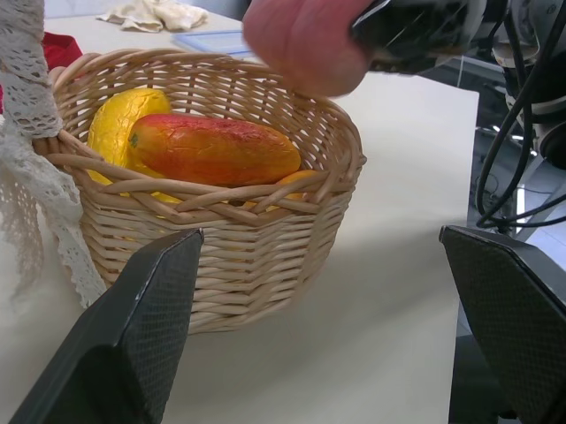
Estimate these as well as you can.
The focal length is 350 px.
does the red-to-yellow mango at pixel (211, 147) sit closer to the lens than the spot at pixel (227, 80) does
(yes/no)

yes

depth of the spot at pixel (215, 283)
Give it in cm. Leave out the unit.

17.4

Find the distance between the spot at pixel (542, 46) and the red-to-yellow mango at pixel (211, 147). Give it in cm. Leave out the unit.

22.4

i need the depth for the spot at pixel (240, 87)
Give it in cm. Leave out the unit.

28.9

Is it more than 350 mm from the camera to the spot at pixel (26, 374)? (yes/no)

no

